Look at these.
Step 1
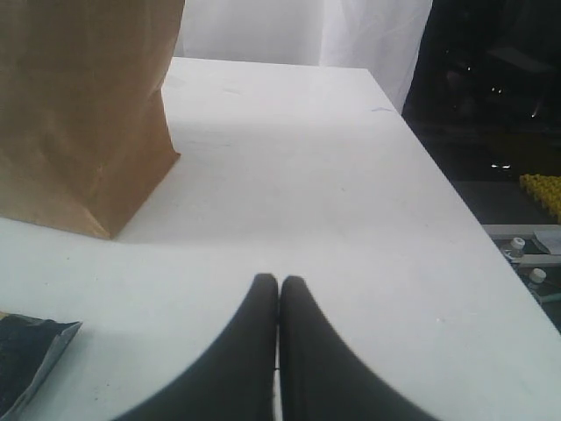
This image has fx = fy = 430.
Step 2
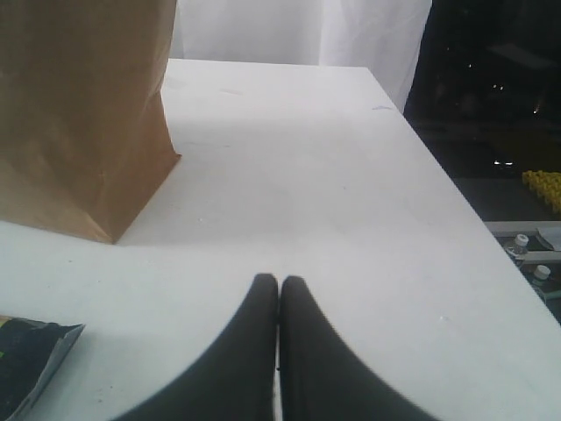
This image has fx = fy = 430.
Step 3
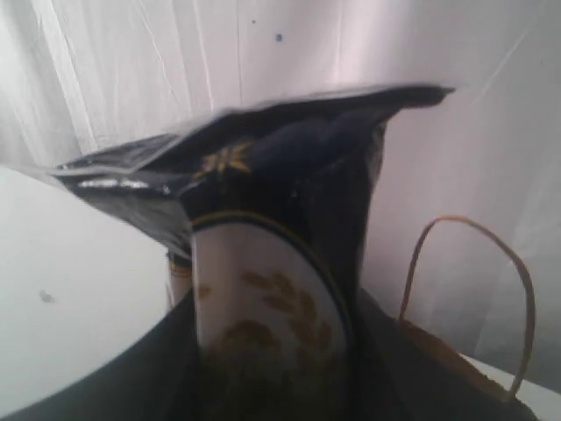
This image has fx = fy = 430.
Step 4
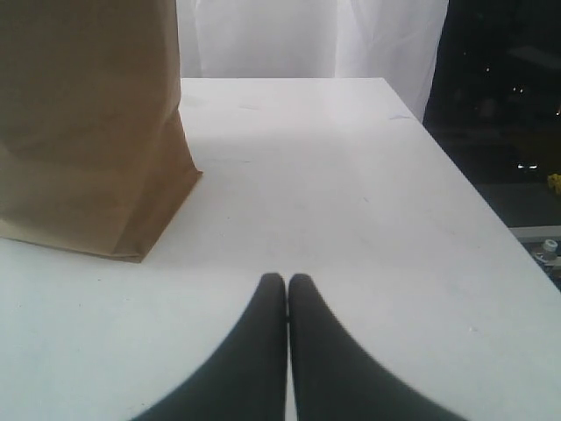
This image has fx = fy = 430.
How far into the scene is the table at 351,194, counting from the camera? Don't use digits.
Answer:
Forty-five centimetres.
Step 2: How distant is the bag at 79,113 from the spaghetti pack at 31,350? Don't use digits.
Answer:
Fifteen centimetres.
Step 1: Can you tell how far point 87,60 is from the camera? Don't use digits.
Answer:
Twenty-seven centimetres.
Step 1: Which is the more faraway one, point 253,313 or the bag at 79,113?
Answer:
The bag at 79,113.
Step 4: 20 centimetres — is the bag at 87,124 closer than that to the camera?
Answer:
Nope.
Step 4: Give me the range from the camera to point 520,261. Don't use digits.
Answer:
Thirty-nine centimetres.
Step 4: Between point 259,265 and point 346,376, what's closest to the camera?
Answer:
Point 346,376.
